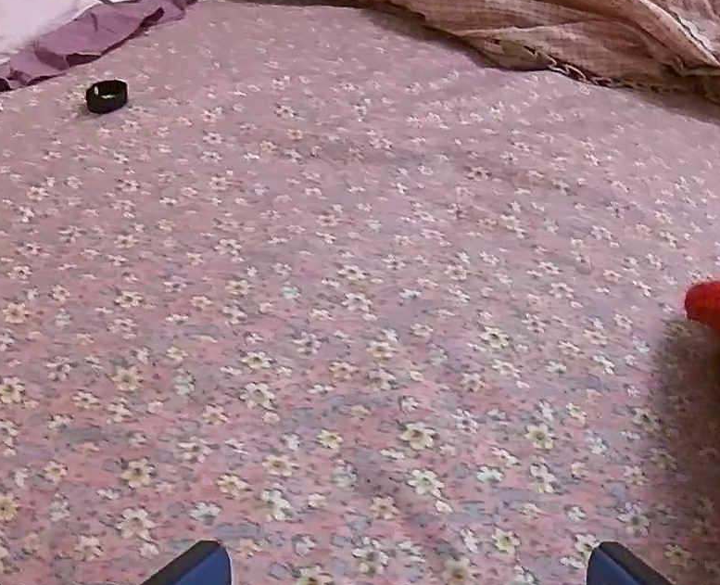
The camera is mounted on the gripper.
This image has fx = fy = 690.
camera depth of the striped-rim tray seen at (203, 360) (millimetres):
Striped-rim tray not visible
